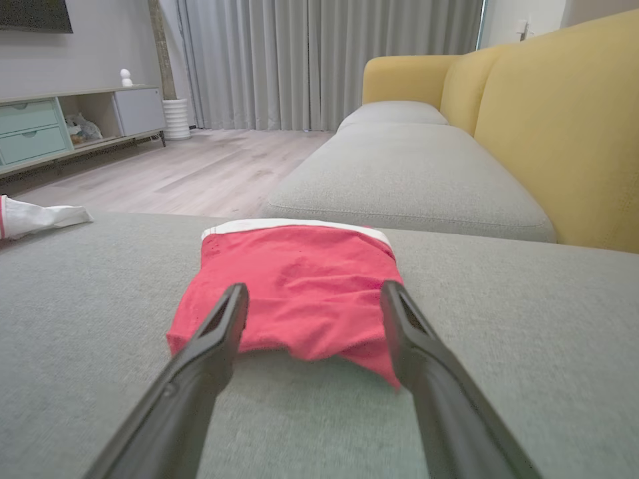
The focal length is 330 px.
Q1. Along the viewing direction, how far away is the spot at column 499, row 58, in inches? No need to be exact.
A1. 53

Q2. Along the viewing direction, how far away is the spot at column 123, row 376, in inches? No need to be exact.
A2. 8

Q3. Along the viewing direction, how far away is the spot at column 568, row 95, in inches? No need to be exact.
A3. 26

Q4. Along the viewing direction, how far away is the spot at column 246, row 72, in inches? No need to be exact.
A4. 140

Q5. Along the viewing direction, how far away is the spot at column 356, row 441, in inches? No need to be exact.
A5. 7

Q6. Along the viewing direction, how far away is the spot at column 573, row 331, in inches? No need to be exact.
A6. 10

Q7. What's the range from the camera to the spot at column 582, row 191, in inches? No need to be exact.
A7. 22

